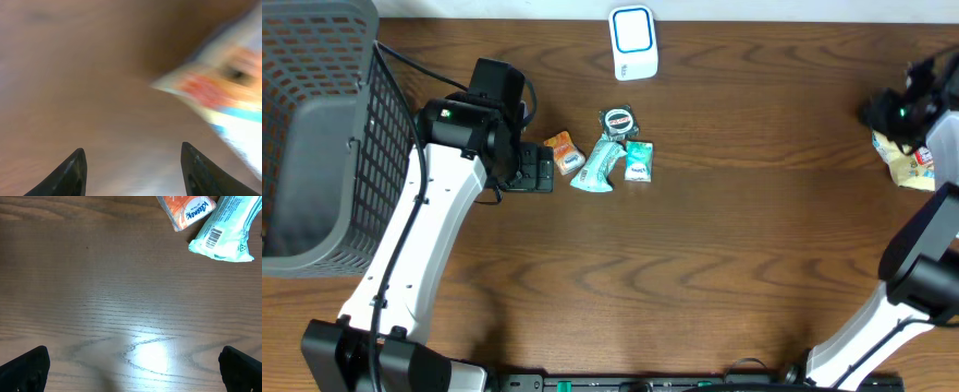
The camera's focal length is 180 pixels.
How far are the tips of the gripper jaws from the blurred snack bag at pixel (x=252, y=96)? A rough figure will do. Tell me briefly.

That's about 14 cm.

